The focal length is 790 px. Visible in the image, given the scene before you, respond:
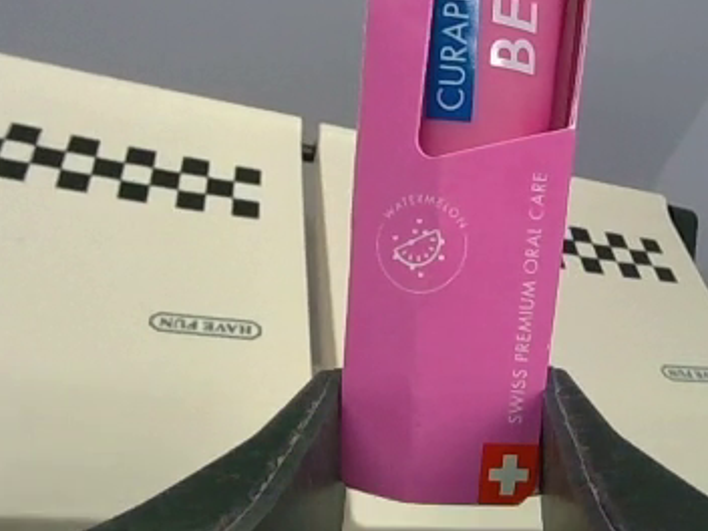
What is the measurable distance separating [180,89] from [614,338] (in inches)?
12.85

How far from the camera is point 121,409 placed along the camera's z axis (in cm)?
28.5

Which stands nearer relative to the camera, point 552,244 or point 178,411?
point 552,244

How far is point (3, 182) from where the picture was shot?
1.150ft

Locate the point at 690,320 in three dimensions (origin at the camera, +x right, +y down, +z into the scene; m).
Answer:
(0.183, 0.030, 0.410)

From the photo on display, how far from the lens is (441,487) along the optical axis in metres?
0.13

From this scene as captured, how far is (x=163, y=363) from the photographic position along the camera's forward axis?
0.997 feet

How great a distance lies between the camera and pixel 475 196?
124 millimetres

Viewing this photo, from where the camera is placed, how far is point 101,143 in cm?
38.5

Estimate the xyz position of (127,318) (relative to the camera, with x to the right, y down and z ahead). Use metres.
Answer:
(-0.085, 0.020, 0.315)

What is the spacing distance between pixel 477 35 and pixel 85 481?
201 mm

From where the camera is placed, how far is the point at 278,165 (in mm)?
407

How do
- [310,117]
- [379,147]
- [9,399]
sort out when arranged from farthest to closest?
1. [310,117]
2. [9,399]
3. [379,147]

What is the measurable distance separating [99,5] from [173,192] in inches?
7.42

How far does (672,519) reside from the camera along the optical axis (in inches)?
2.88

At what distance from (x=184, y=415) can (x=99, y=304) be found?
6.0 centimetres

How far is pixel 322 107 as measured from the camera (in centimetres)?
55.4

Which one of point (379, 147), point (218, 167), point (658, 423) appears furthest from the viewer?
point (218, 167)

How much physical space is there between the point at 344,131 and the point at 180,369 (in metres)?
0.19

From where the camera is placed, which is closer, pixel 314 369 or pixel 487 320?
pixel 487 320

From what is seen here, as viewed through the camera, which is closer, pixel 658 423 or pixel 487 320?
pixel 487 320

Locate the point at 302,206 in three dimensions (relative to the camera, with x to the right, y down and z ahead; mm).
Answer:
(-25, -30, 410)

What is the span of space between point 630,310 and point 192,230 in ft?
0.73
